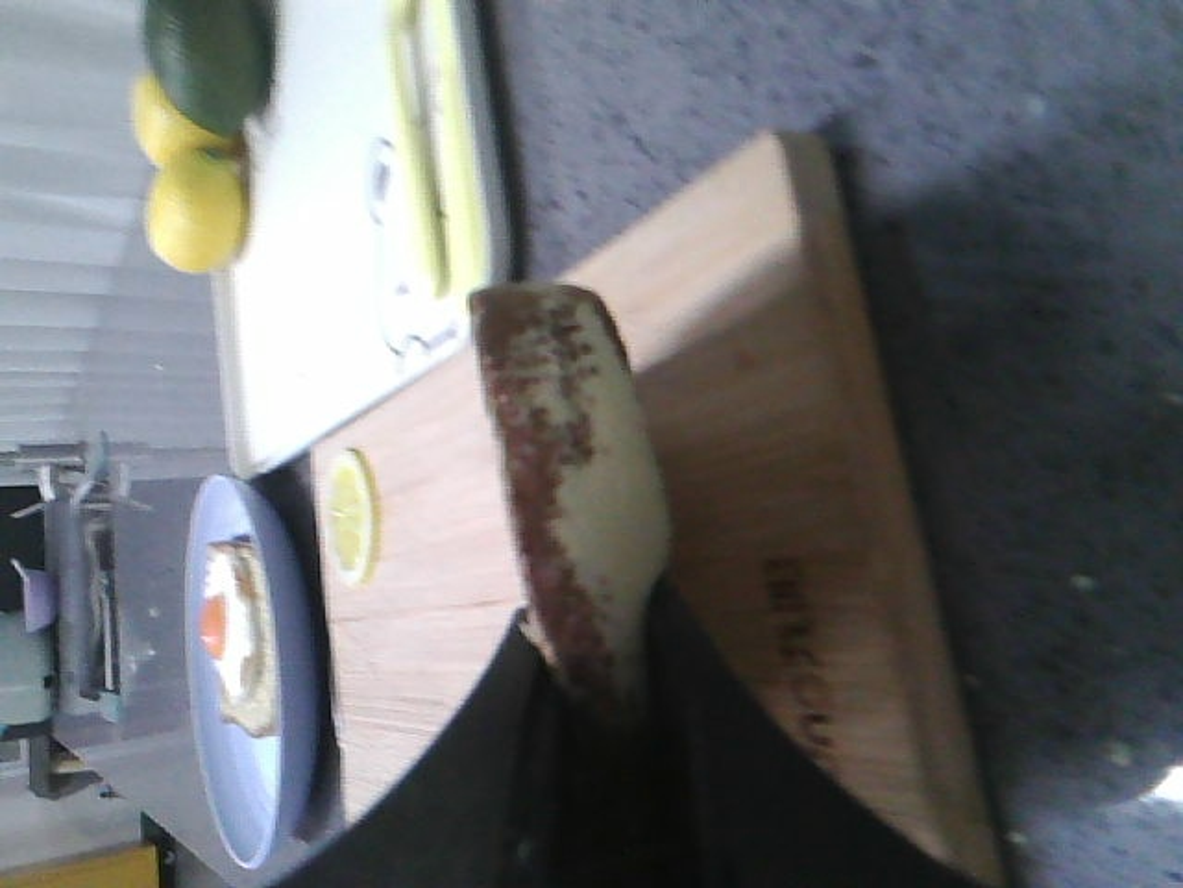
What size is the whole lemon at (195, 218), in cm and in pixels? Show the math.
Actual span ≈ 7.9 cm
Opposite edges: (195, 148), (195, 272)
Span in pixels = 272 − 148 = 124 px
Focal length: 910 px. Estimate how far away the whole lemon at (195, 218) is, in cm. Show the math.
Depth = focal length × actual span ÷ span in pixels = 910 × 7.9 ÷ 124 = 58.0 cm
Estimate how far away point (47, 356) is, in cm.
138.2
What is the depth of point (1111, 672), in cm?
15.2
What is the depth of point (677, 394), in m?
0.22
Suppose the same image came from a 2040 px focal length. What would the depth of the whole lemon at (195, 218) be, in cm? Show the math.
Depth = focal length × actual span ÷ span in pixels = 2040 × 7.9 ÷ 124 = 130.0 cm
